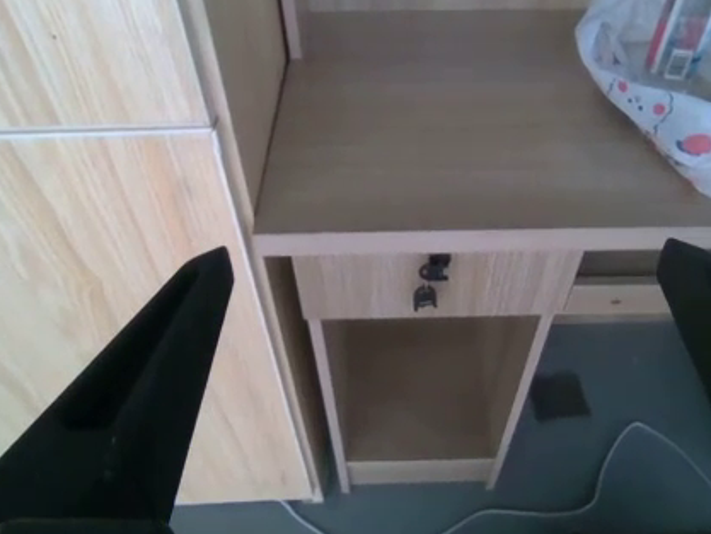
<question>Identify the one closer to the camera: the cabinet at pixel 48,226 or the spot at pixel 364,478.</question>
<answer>the cabinet at pixel 48,226</answer>
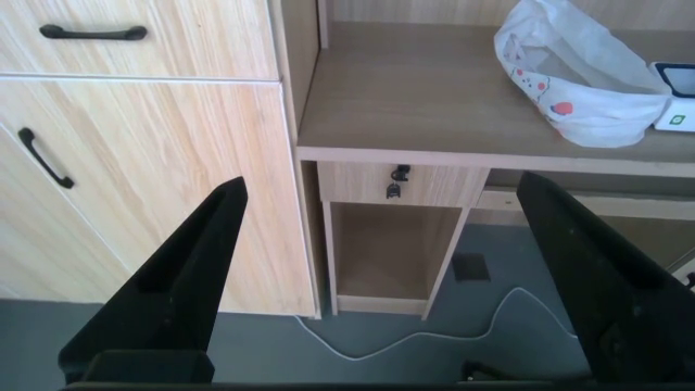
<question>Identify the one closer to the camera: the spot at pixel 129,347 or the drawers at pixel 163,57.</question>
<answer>the spot at pixel 129,347</answer>
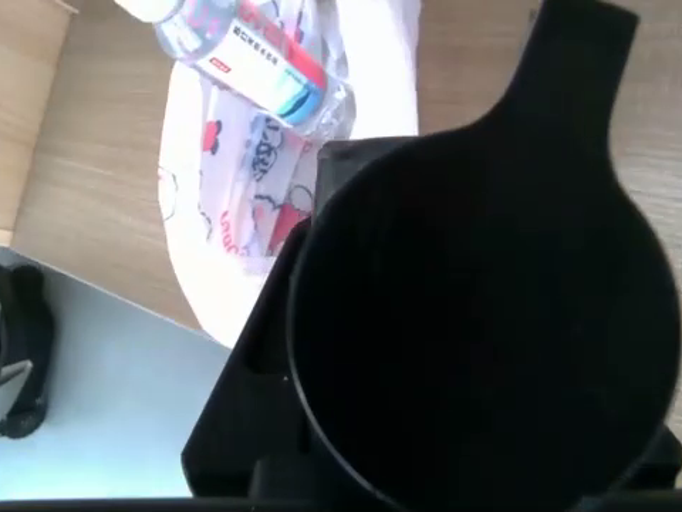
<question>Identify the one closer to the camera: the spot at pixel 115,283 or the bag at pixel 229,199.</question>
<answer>the bag at pixel 229,199</answer>
